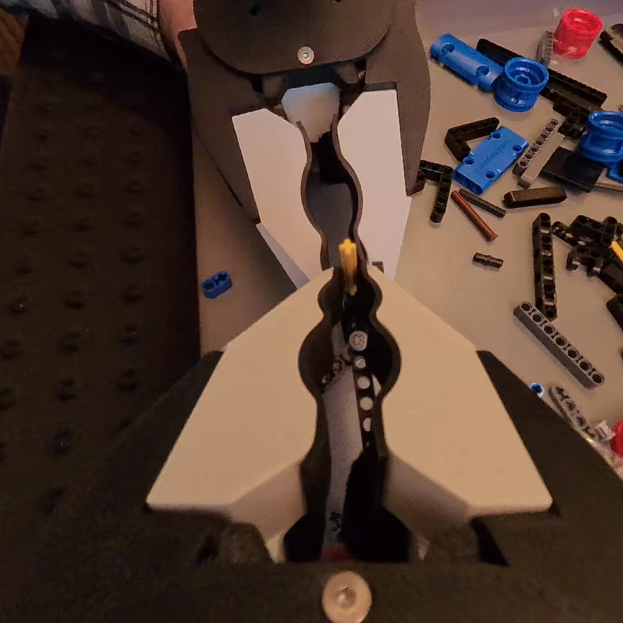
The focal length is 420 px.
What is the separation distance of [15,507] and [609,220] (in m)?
0.323

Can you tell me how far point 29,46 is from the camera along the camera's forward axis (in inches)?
11.07

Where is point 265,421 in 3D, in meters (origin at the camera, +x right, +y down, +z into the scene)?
(-0.008, 0.021, 0.078)

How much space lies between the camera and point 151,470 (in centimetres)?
7.1

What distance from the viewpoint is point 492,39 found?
0.317 metres

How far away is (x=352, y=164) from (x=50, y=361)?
15.2cm

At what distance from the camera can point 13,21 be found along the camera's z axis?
55.7cm

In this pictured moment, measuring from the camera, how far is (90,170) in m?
0.236

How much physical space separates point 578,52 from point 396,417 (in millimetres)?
370

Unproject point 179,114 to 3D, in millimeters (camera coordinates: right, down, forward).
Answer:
(-78, -120, 266)

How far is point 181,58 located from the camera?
0.224m

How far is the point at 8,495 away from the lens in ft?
0.549

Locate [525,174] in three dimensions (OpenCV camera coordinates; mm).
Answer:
(137, -85, 248)

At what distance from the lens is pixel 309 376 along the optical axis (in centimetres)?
9.2

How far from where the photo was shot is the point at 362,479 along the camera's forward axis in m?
0.182
